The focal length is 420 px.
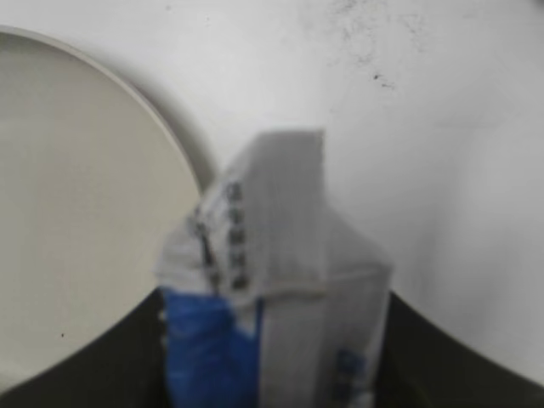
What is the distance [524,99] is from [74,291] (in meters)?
0.250

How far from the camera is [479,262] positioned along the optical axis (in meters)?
0.210

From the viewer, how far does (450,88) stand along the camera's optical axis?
200mm

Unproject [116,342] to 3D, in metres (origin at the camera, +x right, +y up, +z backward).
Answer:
(-0.027, -0.027, -0.072)

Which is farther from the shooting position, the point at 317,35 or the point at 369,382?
the point at 317,35

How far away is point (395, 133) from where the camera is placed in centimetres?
20.6

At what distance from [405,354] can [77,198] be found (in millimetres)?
203

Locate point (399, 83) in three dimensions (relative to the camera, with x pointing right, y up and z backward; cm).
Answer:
(6.0, 5.1, -20.2)

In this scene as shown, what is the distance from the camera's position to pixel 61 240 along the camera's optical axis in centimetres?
23.1

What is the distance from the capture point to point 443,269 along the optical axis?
0.213m

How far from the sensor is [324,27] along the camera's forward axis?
0.202 metres

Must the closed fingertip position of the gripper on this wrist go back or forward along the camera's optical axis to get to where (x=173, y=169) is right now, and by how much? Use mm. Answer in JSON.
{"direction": "forward", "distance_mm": 88}

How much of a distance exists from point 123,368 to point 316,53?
17.5 centimetres

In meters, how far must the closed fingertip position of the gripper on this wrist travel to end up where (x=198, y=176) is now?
0.113

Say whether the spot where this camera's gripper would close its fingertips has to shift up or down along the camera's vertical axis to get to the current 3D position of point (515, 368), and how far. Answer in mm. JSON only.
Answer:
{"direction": "down", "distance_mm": 67}

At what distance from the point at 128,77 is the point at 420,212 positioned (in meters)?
0.165

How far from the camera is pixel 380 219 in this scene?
0.699ft

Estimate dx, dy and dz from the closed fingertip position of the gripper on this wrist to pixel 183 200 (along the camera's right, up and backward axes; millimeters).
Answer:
(-45, 20, -90)

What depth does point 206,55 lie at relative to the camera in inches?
8.36

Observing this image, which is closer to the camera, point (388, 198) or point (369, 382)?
point (369, 382)

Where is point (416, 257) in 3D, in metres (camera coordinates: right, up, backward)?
(0.072, -0.035, -0.213)

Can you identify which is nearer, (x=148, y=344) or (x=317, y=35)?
(x=148, y=344)

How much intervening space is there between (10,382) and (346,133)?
23.5cm

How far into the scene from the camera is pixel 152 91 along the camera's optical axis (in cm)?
21.8

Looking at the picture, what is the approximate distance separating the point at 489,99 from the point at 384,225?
7.7cm
